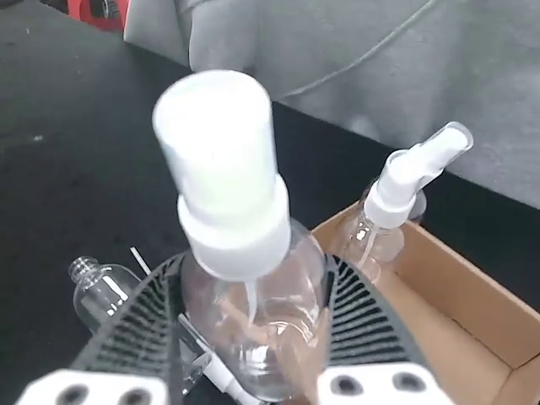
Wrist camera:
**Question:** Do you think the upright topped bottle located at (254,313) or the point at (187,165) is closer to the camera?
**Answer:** the point at (187,165)

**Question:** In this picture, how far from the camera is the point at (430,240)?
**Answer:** 257 mm

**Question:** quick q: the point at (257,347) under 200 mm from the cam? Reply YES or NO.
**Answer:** YES

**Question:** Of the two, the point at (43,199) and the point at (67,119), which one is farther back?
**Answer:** the point at (67,119)

